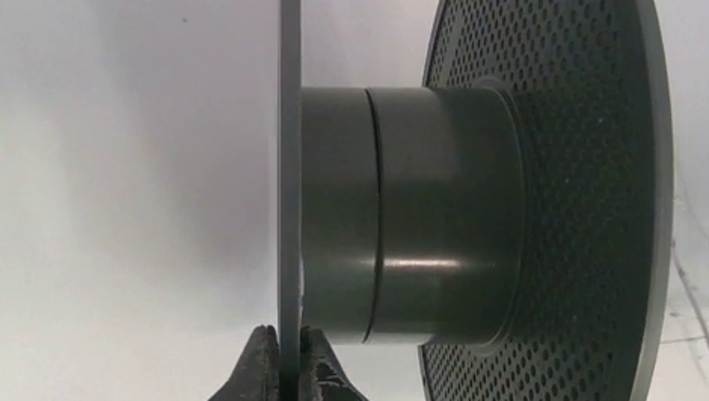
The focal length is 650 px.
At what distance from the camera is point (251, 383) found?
0.336ft

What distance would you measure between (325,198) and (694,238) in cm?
34.2

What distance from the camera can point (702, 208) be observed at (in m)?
0.42

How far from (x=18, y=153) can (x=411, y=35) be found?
201 millimetres

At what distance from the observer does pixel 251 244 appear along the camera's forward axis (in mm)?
309

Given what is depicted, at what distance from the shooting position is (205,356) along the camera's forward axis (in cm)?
29.7

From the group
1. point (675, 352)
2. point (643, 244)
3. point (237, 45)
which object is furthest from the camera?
point (675, 352)

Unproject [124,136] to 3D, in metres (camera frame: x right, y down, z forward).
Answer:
(-0.104, -0.029, 0.289)

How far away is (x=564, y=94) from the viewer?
154 millimetres

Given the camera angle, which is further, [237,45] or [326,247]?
[237,45]

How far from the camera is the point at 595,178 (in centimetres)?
14.2

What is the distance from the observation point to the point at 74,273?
0.905 feet

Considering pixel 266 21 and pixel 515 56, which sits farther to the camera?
pixel 266 21

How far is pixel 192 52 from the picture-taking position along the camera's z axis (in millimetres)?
304

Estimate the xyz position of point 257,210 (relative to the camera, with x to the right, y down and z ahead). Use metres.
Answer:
(-0.048, 0.005, 0.311)

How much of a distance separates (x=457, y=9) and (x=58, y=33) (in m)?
0.17

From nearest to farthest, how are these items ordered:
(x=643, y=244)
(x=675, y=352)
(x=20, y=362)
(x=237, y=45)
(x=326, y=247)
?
(x=643, y=244)
(x=326, y=247)
(x=20, y=362)
(x=237, y=45)
(x=675, y=352)

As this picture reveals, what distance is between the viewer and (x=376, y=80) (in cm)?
34.1

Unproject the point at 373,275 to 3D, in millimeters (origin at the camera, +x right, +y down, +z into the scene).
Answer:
(4, 19, 166)

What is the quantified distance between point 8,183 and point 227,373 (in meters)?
0.13

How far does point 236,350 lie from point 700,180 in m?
0.30

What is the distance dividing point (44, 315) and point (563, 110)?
0.23 m

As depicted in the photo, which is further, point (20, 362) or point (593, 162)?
point (20, 362)
